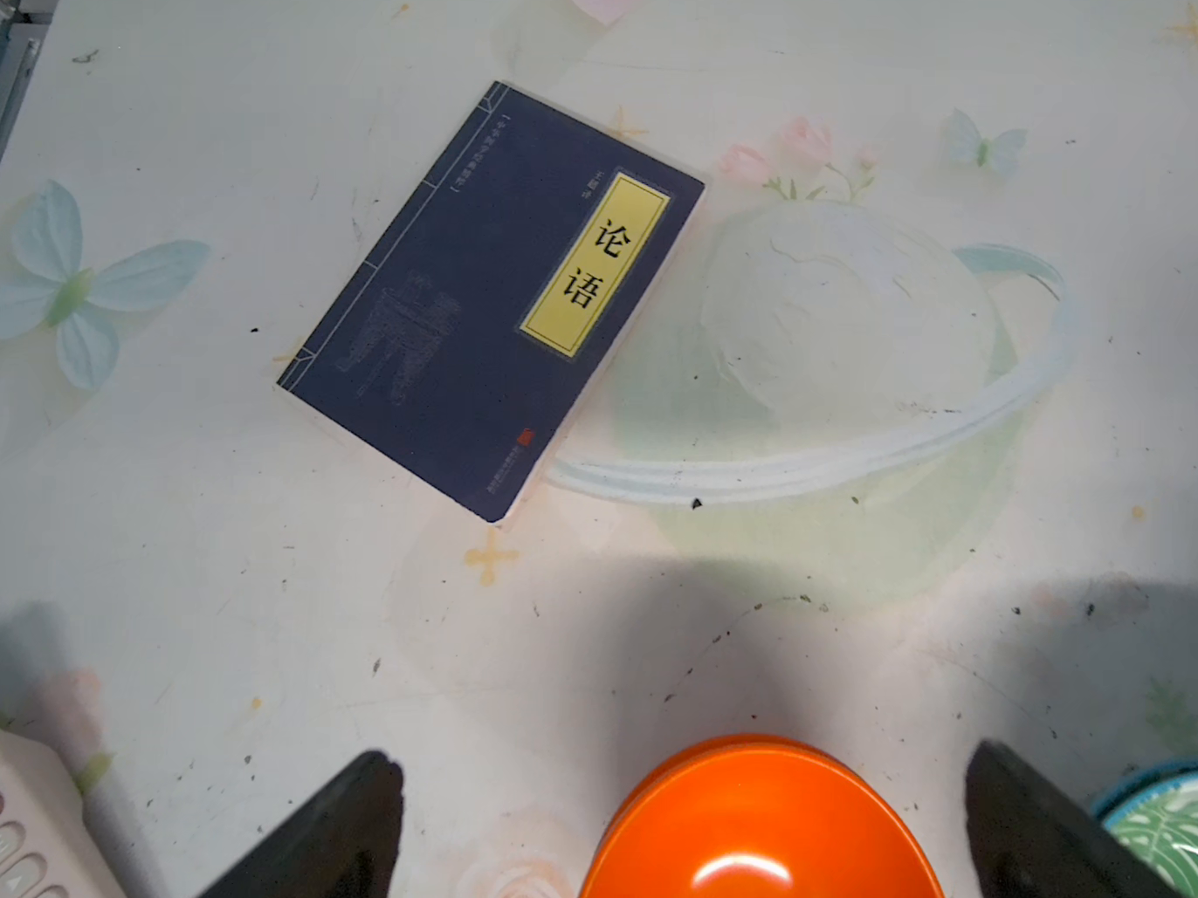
Taking its longest dimension, the dark blue book measures about 18.1 cm.
Between the dark blue book and the glossy orange bowl, the lens is nearest to the glossy orange bowl.
The estimated width of the dark blue book is 12.7 cm.
